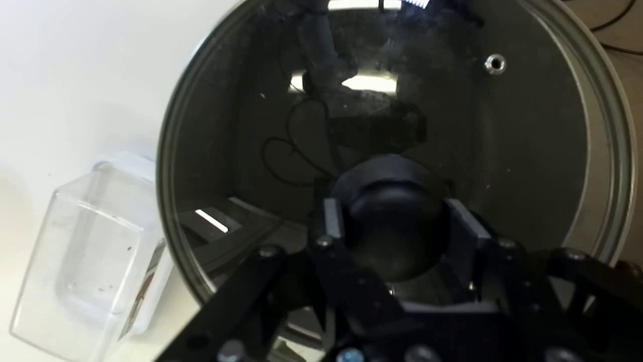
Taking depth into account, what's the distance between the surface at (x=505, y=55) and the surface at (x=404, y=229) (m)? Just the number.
0.128
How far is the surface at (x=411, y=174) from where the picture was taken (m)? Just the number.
0.173
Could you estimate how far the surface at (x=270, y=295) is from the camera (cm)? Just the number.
10.4
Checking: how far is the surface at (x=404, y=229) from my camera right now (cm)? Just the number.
16.3
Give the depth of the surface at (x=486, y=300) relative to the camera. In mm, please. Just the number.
118
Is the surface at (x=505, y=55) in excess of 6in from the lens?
yes
